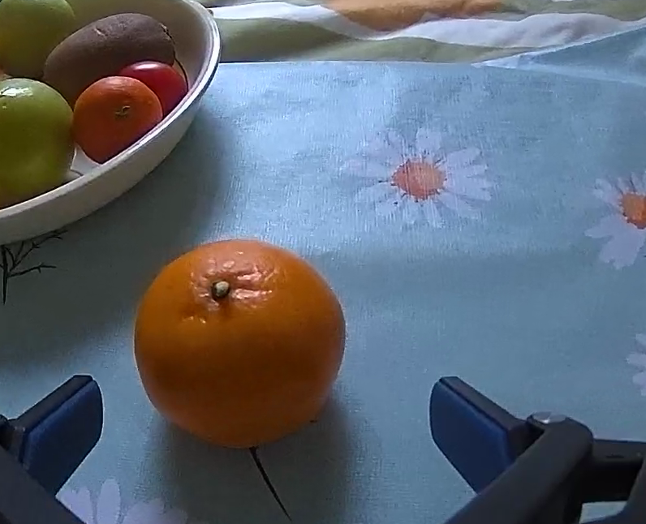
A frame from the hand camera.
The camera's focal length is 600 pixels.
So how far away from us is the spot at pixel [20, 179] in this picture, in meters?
The depth is 0.210 meters.
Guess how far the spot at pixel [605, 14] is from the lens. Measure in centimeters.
Roughly 64.7 centimeters from the viewpoint.
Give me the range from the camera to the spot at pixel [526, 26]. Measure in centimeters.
Somewhere near 64.4 centimeters.
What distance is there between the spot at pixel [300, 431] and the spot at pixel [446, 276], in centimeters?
Roughly 7.7 centimeters in a straight line.
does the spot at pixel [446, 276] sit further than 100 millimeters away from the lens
yes
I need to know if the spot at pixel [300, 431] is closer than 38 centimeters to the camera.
yes
